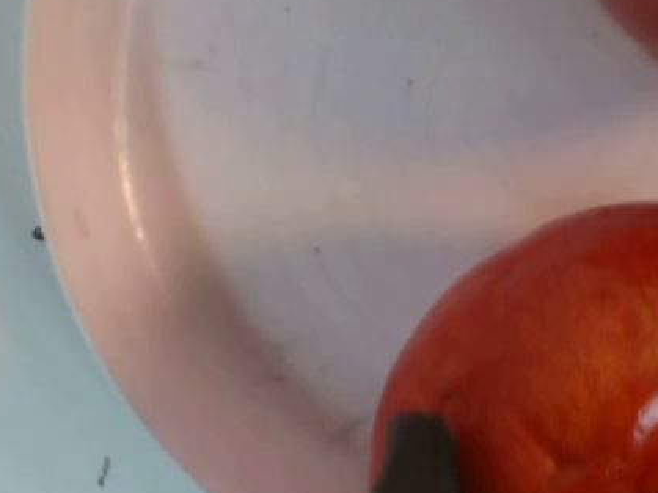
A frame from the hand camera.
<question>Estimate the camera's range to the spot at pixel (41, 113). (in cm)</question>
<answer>I'd estimate 17.3 centimetres.</answer>
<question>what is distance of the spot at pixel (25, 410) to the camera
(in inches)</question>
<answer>Around 7.8 inches.</answer>
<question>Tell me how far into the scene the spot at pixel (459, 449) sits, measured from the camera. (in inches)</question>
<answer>Somewhere near 3.9 inches.</answer>
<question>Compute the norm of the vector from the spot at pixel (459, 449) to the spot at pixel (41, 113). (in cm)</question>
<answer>Roughly 10.8 centimetres.</answer>
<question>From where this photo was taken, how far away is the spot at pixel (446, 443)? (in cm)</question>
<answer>Somewhere near 10.0 centimetres.</answer>
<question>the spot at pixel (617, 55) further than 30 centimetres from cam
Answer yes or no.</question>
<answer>No.</answer>
